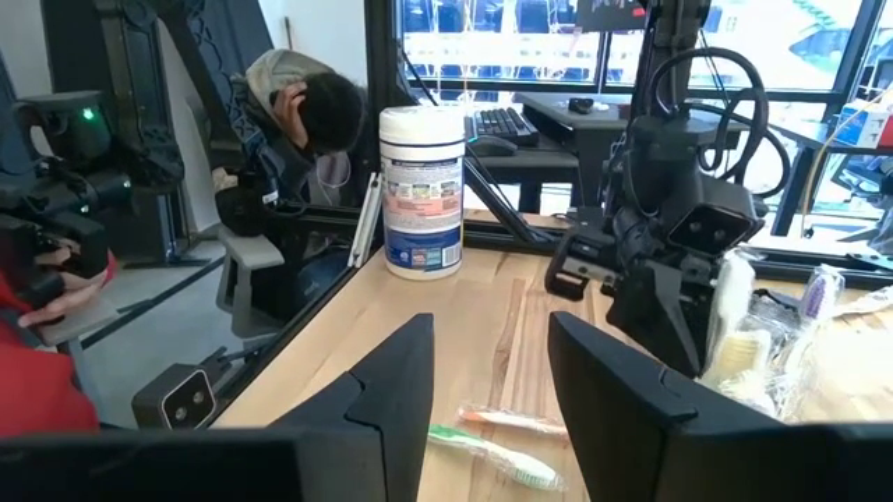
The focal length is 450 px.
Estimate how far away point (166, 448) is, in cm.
3.5
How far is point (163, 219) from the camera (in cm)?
247.0
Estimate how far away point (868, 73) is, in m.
2.856
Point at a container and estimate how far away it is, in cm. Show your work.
Position in the image: (420, 130)
Edge pixels: (422, 106), (422, 279)
Apparent size = 279 - 106 = 173 px
Real size ≈ 21.6 cm
Depth = focal length · real size / apparent size = 450 · 21.6 / 173 = 56.2 cm
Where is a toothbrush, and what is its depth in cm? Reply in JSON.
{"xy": [525, 469], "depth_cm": 31.9}
